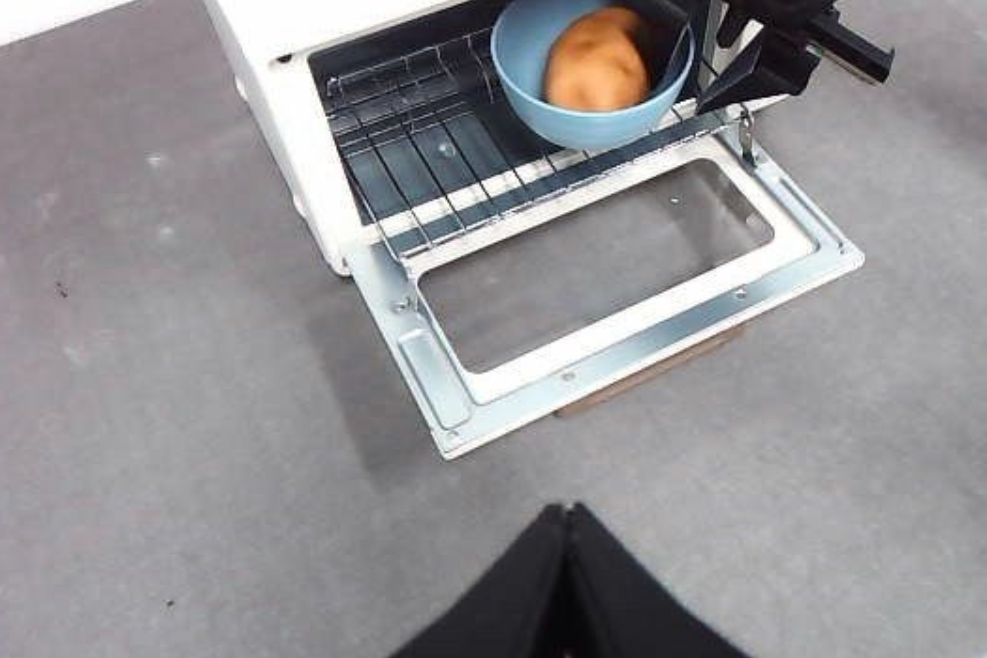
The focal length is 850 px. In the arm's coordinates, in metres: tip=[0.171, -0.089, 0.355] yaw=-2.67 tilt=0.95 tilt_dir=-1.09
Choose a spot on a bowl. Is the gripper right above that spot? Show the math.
Bowl: pixel (570, 119)
Going straight down, the gripper lands: below the image
Gap right in the image ≈ 0.000 m
Gap up in the image ≈ 0.349 m
Image right, in the arm's axes = (cos(yaw), sin(yaw)) = (cos(-2.67), sin(-2.67)) = (-0.891, -0.454)
Image up, in the arm's axes = (-sin(yaw), cos(yaw)) = (0.454, -0.891)
Move = gap right * image right + gap up * image up = 0.000 * (-0.891, -0.454) + 0.349 * (0.454, -0.891) = (0.158, -0.311) m
New position = tip + move = (0.171, -0.089) + (0.158, -0.311) = (0.329, -0.400) m
Distance to move = sqrt(0.158^2 + (-0.311)^2) = 0.349 m
Lined up (within 0.02 m)? 0.349 >= 0.02, so no
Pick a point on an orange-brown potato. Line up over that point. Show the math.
Orange-brown potato: pixel (598, 61)
Going straight down, the gripper lands: below the image
Gap right in the image ≈ 0.016 m
Gap up in the image ≈ 0.384 m
Image right, in the arm's axes = (cos(yaw), sin(yaw)) = (cos(-2.67), sin(-2.67)) = (-0.891, -0.454)
Image up, in the arm's axes = (-sin(yaw), cos(yaw)) = (0.454, -0.891)
Move = gap right * image right + gap up * image up = 0.016 * (-0.891, -0.454) + 0.384 * (0.454, -0.891) = (0.160, -0.349) m
New position = tip + move = (0.171, -0.089) + (0.160, -0.349) = (0.331, -0.438) m
Distance to move = sqrt(0.160^2 + (-0.349)^2) = 0.384 m
Lined up before moving (within 0.02 m)? 0.384 >= 0.02, so no
